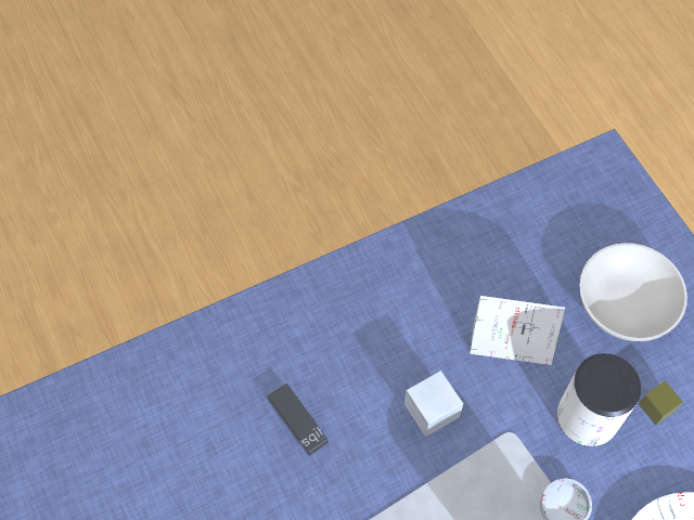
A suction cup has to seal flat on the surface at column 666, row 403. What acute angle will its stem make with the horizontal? ~89°
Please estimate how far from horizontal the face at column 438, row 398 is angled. ~0°
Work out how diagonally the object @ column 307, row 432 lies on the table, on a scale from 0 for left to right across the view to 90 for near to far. ~55°
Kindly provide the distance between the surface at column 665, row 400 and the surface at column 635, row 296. ~0.152 m
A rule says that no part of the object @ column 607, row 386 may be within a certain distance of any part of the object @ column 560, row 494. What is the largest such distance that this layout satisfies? ~0.049 m
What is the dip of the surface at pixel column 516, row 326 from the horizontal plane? ~63°
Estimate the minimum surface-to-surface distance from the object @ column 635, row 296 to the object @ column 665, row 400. ~0.053 m
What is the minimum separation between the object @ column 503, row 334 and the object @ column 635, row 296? ~0.040 m
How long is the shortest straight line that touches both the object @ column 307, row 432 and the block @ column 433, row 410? ~0.100 m
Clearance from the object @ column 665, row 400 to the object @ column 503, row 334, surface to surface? ~0.113 m
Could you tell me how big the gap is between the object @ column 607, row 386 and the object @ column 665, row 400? ~0.028 m
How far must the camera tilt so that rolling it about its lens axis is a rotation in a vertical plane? ~62°
